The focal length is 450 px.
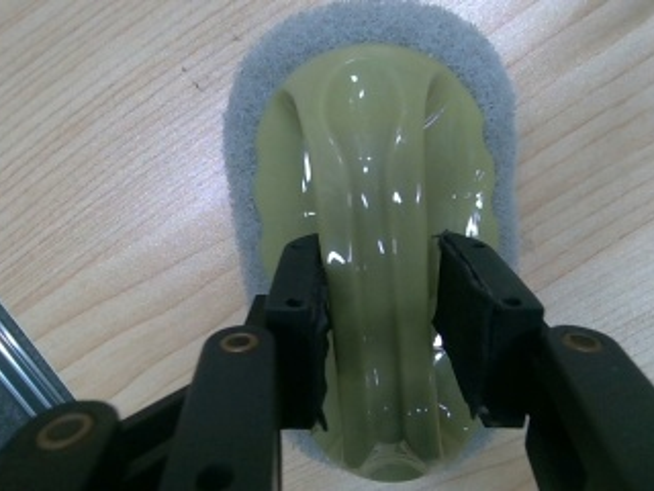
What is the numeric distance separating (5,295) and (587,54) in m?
0.207

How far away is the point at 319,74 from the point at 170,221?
3.20 inches

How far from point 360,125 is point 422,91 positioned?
0.046 feet

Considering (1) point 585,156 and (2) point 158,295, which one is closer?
(1) point 585,156

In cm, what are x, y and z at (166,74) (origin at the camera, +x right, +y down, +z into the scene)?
(-5.0, -5.3, 13.9)

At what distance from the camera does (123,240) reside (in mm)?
151

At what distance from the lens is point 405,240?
89mm

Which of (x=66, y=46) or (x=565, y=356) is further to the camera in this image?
(x=66, y=46)

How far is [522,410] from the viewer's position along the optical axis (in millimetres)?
78

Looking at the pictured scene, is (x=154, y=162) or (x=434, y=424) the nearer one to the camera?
(x=434, y=424)

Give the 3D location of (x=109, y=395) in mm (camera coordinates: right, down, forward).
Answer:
(-80, 55, 165)

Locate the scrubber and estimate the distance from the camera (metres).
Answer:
[379,205], 0.088 metres

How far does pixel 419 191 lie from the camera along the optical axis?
88mm

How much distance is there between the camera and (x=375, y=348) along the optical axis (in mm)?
92

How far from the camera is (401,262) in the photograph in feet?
0.293

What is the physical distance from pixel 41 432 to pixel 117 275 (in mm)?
105

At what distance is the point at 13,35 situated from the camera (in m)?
0.140

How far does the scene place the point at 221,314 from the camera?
0.502 ft
